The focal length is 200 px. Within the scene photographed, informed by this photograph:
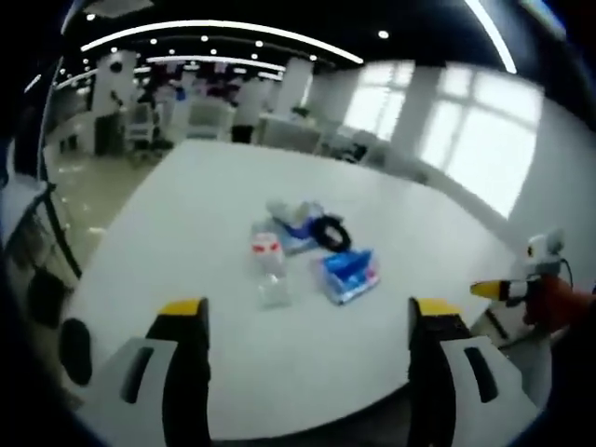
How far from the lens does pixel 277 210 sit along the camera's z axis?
17.15 inches

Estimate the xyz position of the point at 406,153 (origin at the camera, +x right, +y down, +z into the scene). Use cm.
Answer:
(160.2, -105.0, 274.9)

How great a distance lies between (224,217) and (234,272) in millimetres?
167

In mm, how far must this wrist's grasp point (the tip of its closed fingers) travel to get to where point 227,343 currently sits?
177

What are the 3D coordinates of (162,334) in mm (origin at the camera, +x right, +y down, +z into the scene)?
(-67, 54, 62)

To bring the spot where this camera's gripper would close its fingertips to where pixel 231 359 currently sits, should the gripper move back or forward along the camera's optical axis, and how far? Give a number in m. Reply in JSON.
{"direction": "forward", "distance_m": 0.069}

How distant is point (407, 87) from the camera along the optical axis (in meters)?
2.571

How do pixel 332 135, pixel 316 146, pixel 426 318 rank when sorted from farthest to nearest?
1. pixel 332 135
2. pixel 316 146
3. pixel 426 318

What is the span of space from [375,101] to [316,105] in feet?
7.789

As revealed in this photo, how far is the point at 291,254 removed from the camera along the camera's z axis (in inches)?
15.82

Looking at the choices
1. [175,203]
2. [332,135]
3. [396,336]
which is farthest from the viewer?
[332,135]

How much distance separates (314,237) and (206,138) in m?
2.280

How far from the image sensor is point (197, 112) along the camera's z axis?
1889 millimetres

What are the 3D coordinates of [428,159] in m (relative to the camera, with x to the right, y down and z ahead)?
(1.768, -0.854, 2.366)

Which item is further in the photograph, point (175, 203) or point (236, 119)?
point (236, 119)

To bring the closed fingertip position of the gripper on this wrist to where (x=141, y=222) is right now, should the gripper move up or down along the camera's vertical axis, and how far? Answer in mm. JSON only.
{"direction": "up", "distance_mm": 44}

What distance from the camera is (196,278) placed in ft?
0.917

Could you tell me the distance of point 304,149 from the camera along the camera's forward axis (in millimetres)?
1571

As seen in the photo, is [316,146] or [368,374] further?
[316,146]

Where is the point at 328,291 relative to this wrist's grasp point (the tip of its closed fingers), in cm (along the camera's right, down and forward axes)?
(4.2, 8.0, 21.4)

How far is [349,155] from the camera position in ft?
8.839

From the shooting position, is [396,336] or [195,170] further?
[195,170]

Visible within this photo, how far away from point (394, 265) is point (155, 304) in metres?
0.521

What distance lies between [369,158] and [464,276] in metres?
2.010

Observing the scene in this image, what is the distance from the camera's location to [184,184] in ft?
1.657

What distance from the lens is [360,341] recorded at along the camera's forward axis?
268mm

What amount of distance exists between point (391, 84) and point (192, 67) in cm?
366.3
